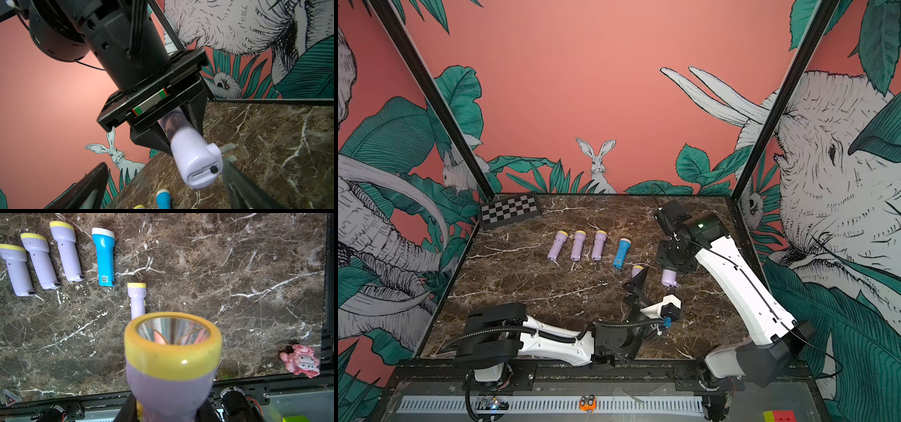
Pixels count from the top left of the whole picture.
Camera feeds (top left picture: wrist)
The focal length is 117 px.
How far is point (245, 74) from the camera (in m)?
0.528
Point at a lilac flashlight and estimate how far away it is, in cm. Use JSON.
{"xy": [191, 155], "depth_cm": 9.5}
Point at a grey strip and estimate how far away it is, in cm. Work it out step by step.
Location: (149, 102)
Edge pixels: (134, 113), (166, 91)
Size in the image = sqrt((166 - 134)^2 + (113 - 91)^2) = 39 px
Physical size: about 3.0 cm
Distance = focal length * physical size / size in the image = 117 * 3.0 / 39 = 9.0 cm
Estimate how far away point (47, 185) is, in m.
0.556
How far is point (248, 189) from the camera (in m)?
0.067
